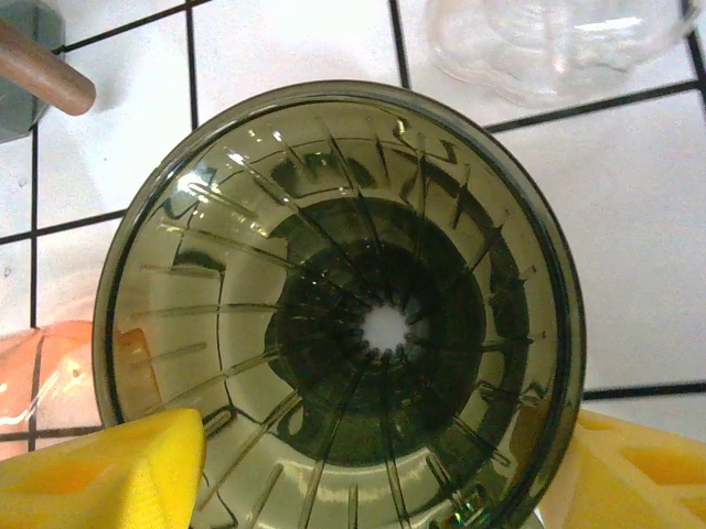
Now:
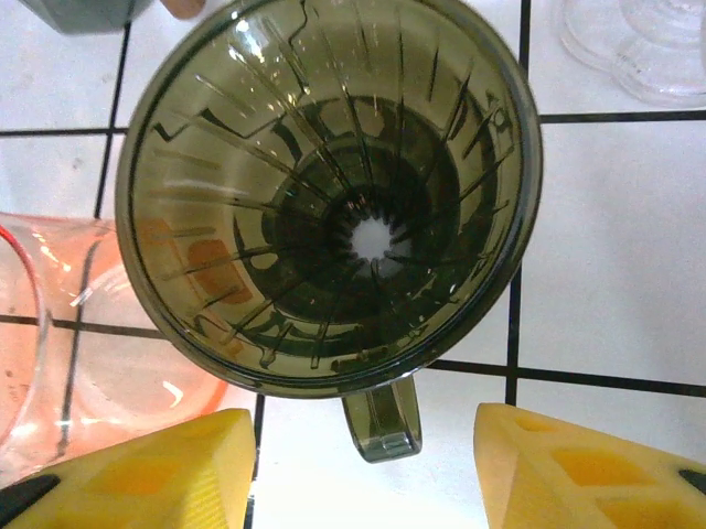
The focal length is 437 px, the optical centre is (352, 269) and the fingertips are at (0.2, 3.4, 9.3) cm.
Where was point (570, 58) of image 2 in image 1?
[451, 81]
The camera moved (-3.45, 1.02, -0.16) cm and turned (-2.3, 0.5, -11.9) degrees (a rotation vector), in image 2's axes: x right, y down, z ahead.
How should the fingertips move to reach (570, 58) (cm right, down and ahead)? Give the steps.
In image 1: (451, 81)
Lens distortion: small
Corrected for the turn = (451, 81) rotated by (2.3, -0.5, 11.9) degrees = (488, 85)
Shift in x = 488 − 570 = -82 px
Pixels from centre = 488 − 352 = 136 px
Depth = (focal length × move right − pixels from centre × move ahead) ÷ shift = (437 × (-3.45) − 136 × (-0.16)) ÷ (-82) = (-1507.65 − (-21.76)) ÷ (-82) = -1485.89 ÷ (-82) = 18.1 cm
Right of the camera ≈ 9.1 cm
Down from the camera ≈ -8.9 cm
Offset = (right, down, depth) − fingertips = (9.1, -8.9, 18.1) − (0.2, 3.4, 9.3) = (8.9, -12.3, 8.8) cm
Is that point where the fingertips would close? no
